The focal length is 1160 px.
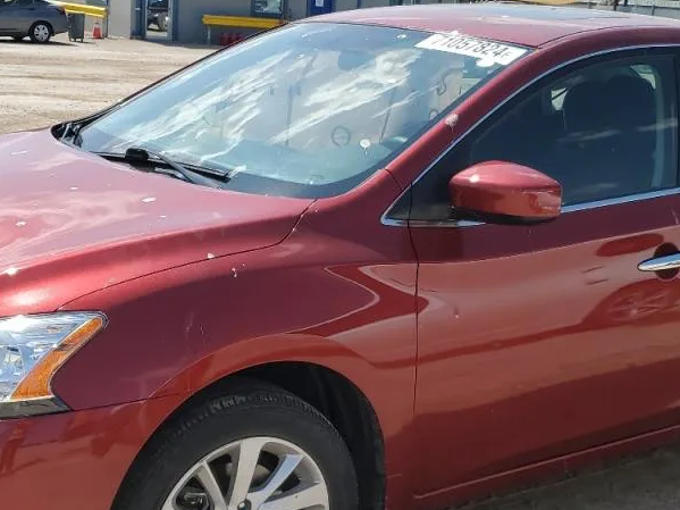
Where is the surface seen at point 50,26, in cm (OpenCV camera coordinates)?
(-791, -622, 3211)

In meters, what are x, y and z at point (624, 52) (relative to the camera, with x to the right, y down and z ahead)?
(0.99, -0.70, 4.03)

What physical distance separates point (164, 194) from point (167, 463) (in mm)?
851

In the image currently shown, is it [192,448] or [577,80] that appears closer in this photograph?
[192,448]

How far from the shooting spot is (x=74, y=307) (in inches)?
108

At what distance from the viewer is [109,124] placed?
4.25 m

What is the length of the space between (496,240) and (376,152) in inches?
17.6

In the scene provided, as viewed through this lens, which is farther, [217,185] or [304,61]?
[304,61]

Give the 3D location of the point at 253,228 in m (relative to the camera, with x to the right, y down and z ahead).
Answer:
(-0.23, -0.07, 3.11)

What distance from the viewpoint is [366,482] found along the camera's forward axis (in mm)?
3360

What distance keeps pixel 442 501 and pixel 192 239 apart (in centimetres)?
120

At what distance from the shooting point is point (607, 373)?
12.5 feet

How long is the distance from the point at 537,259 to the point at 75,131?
1801mm

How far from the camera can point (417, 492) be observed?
345cm

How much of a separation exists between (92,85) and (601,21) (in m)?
16.8

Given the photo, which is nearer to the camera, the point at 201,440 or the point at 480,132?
the point at 201,440

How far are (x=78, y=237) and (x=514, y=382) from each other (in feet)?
4.62

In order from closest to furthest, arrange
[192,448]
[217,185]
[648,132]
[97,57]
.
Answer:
1. [192,448]
2. [217,185]
3. [648,132]
4. [97,57]

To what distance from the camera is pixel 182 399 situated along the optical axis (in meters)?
2.83

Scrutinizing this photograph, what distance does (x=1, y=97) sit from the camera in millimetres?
16456

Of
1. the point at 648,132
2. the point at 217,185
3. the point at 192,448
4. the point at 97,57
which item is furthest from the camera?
the point at 97,57

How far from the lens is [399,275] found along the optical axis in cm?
326

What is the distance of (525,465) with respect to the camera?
3729mm
